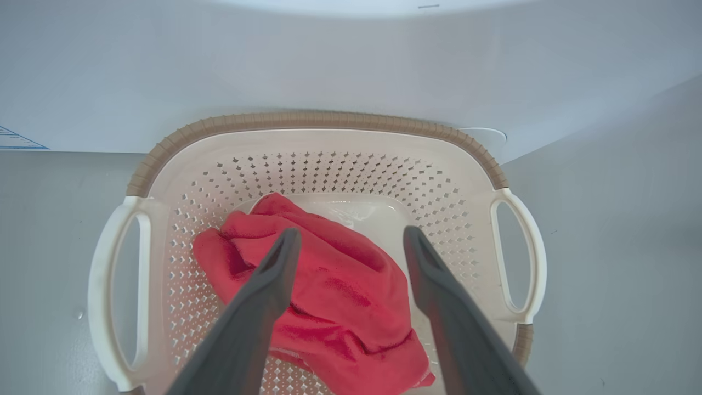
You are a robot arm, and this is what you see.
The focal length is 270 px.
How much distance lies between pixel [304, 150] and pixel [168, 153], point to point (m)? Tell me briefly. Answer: About 0.104 meters apart.
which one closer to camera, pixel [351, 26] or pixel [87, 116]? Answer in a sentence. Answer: Pixel [351, 26] is closest.
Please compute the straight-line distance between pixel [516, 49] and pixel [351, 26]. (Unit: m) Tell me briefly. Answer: About 0.094 meters.
